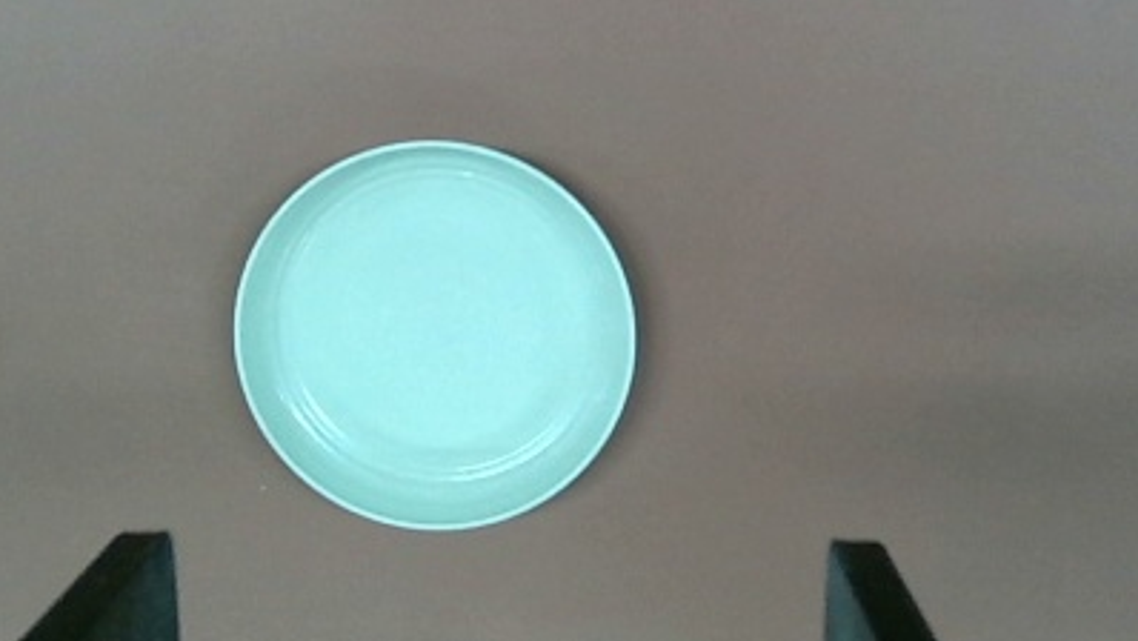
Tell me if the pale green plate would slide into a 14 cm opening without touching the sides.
No

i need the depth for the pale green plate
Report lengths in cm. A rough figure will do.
About 57 cm

